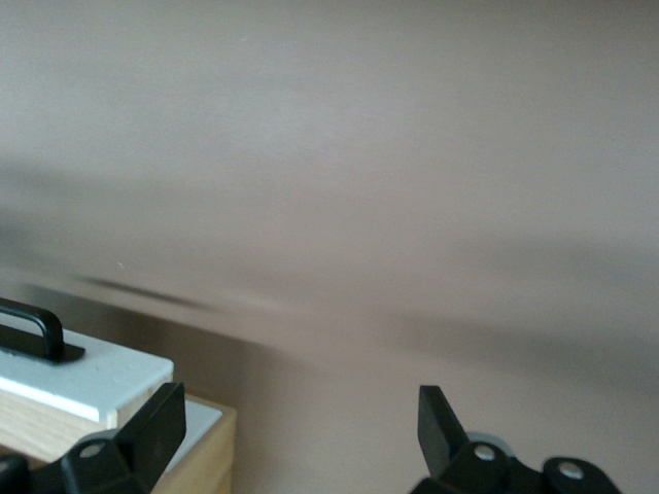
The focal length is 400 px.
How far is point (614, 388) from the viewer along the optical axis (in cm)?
34.9

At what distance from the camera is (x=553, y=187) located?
0.333 meters

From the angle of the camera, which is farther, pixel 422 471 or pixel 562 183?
pixel 422 471

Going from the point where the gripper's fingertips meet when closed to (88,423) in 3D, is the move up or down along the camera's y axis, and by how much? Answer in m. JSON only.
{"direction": "down", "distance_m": 0.066}

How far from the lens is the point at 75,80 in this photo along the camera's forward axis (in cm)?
43.9

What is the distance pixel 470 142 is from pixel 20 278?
0.574 m

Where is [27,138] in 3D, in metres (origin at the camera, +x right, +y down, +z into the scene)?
(-0.365, -0.132, 0.473)

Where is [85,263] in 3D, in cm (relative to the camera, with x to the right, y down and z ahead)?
(-30.2, 1.9, 48.5)

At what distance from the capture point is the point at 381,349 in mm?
401

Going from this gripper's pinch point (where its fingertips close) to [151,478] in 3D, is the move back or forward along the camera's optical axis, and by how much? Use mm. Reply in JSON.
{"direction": "back", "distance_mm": 42}

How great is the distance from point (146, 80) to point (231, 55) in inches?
4.01

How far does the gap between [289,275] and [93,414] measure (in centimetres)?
20.5

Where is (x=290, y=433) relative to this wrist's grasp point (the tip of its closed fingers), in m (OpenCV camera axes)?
(-0.036, 0.150, 0.286)

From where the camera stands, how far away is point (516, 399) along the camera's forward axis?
14.72 inches

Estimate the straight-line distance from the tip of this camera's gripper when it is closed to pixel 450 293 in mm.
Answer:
241

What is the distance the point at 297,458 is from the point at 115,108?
441mm

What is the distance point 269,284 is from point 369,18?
0.887ft

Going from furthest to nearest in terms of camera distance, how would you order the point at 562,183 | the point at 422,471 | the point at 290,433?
the point at 290,433 > the point at 422,471 > the point at 562,183

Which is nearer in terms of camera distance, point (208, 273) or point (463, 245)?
point (463, 245)

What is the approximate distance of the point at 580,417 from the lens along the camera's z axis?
0.361 m

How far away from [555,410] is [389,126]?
0.995 ft

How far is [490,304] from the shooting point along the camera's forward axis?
14.33 inches

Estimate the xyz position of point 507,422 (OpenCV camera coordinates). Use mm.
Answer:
(168, 167, 380)

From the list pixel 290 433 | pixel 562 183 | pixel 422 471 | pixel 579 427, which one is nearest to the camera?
pixel 562 183

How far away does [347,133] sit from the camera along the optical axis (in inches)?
14.56

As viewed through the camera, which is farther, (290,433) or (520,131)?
(290,433)

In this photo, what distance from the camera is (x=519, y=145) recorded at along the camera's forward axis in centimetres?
33.4
